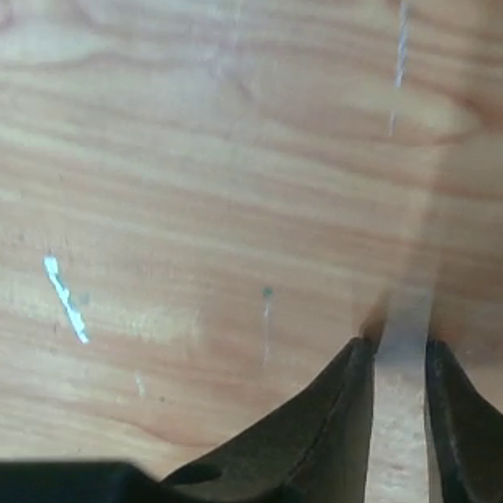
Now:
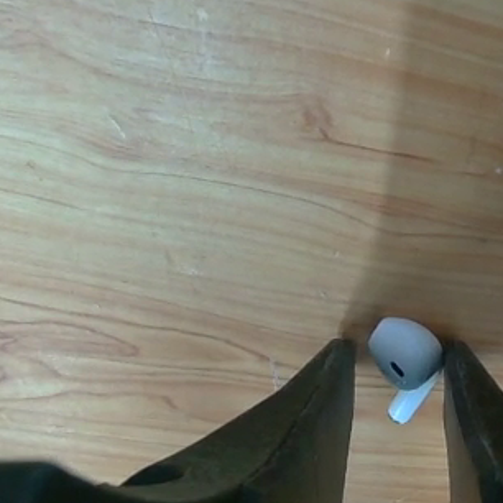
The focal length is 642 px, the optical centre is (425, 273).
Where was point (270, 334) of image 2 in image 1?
out of view
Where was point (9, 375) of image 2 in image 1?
[17, 16]
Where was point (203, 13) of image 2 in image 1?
out of view
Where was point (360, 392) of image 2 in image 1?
out of view
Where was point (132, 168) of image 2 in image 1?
out of view
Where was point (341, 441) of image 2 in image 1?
on the gripper
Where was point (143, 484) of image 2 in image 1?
on the gripper
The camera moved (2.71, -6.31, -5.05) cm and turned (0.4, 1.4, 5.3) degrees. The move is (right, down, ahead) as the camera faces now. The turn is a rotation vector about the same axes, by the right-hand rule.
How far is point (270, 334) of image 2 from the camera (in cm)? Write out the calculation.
In image 1: out of view, so can't triangulate
Estimated depth ~ 14.9 cm
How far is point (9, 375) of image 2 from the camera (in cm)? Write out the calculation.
In image 1: (17, 16)
Lens distortion: too large to triangulate
Estimated depth ~ 16.0 cm
